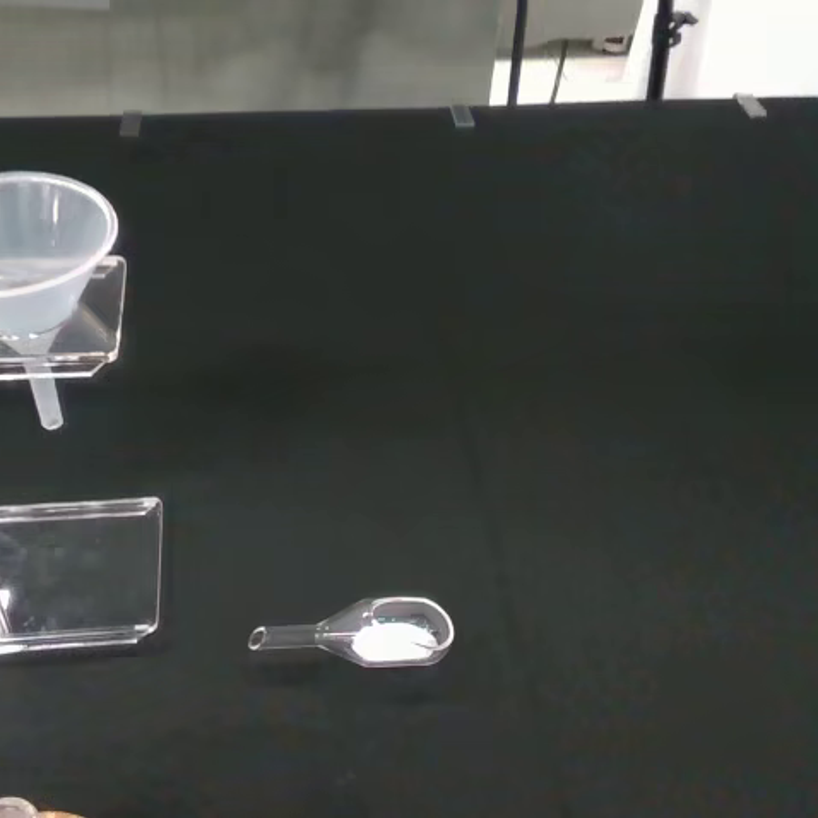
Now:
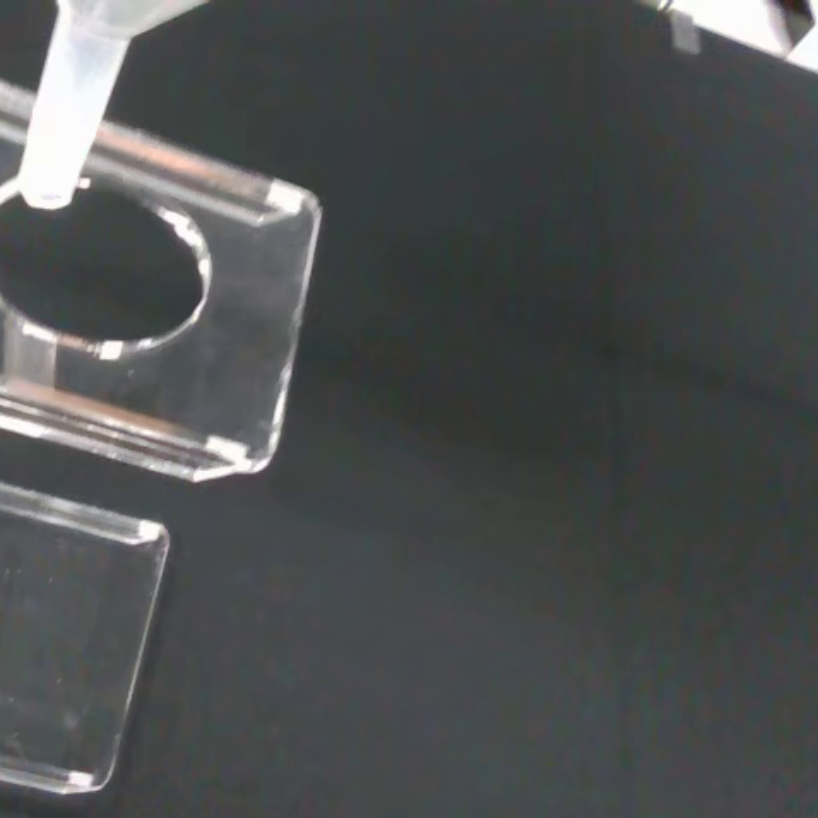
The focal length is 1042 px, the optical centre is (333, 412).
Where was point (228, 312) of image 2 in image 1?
[86, 306]
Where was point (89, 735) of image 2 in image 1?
[141, 606]
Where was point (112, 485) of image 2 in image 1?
[122, 486]
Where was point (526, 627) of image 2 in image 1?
[403, 486]
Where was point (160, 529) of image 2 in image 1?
[155, 500]
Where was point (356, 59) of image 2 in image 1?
[220, 208]
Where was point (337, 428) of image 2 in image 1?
[256, 417]
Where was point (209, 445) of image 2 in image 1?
[88, 355]
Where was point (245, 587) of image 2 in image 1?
[217, 515]
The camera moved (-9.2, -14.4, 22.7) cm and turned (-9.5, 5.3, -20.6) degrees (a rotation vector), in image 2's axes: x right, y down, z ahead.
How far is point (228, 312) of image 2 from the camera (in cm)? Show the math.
Same point in image 1: (86, 306)
Lens distortion: small
Without the rotation = (86, 306) rotated by (9.5, -5.3, 20.6) degrees = (61, 21)
Parallax in y = 21 − 312 = -291 px
Pixels from centre = 21 − 412 = -391 px
Depth = (focal length × move down − pixels from centre × move ahead) / parallax = (1042 × (-14.4) − (-391) × 22.7) / (-291) = (-15004.8 − (-8875.7)) / (-291) = -6129.1 / (-291) = 21.1 cm
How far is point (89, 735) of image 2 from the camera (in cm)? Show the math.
Same point in image 1: (141, 606)
Lens distortion: small
Without the rotation = (141, 606) rotated by (9.5, -5.3, 20.6) degrees = (18, 339)
Parallax in y = 339 − 735 = -396 px
Pixels from centre = 339 − 412 = -73 px
Depth = (focal length × move down − pixels from centre × move ahead) / parallax = (1042 × (-14.4) − (-73) × 22.7) / (-396) = (-15004.8 − (-1657.1)) / (-396) = -13347.7 / (-396) = 33.7 cm
